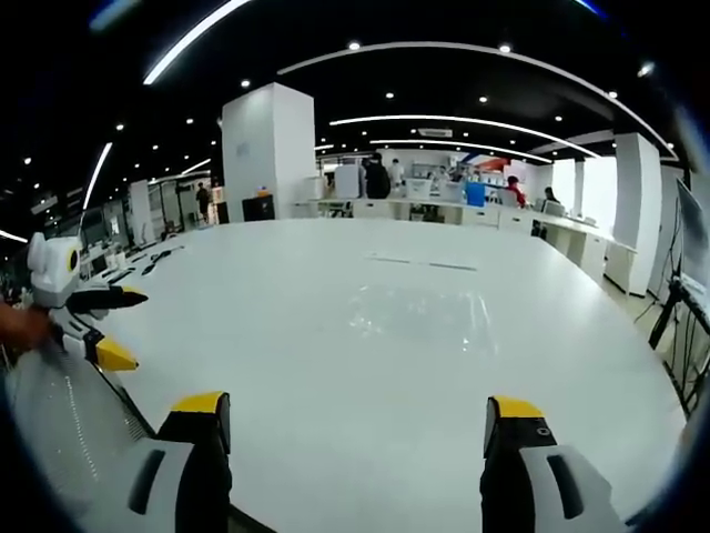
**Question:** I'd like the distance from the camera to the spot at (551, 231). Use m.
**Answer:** Approx. 2.224 m.

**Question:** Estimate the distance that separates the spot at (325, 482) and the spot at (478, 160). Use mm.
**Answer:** Approx. 7497 mm.

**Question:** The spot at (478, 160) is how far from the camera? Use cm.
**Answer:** Approx. 545.2 cm.

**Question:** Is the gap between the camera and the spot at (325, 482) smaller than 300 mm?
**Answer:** Yes.

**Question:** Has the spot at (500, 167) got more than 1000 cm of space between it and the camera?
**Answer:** No.

